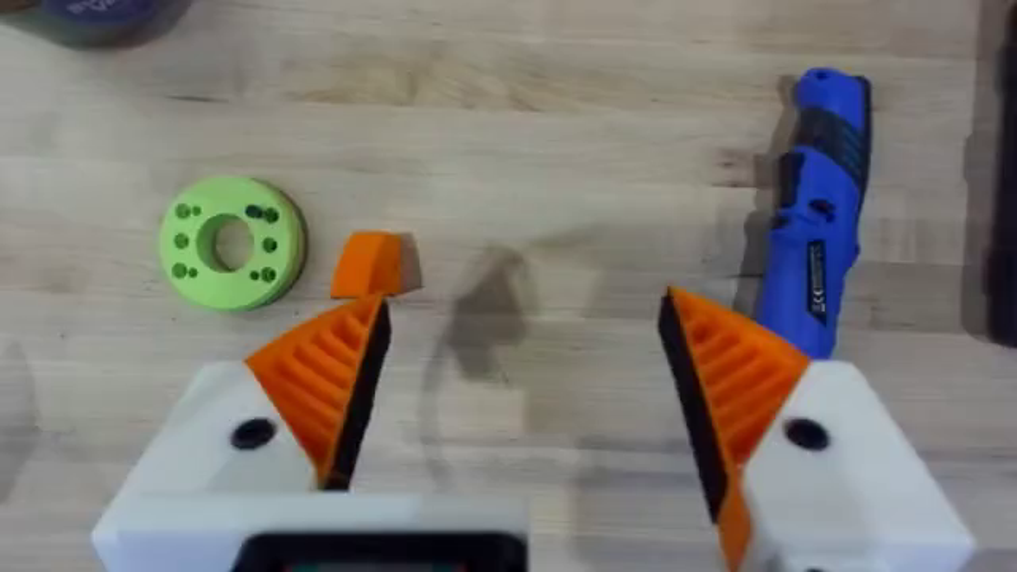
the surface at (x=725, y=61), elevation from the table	0 mm.
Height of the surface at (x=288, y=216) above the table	19 mm.
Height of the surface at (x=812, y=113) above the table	29 mm.
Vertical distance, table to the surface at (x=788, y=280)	37 mm.
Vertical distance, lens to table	391 mm.
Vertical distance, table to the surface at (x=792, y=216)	34 mm.
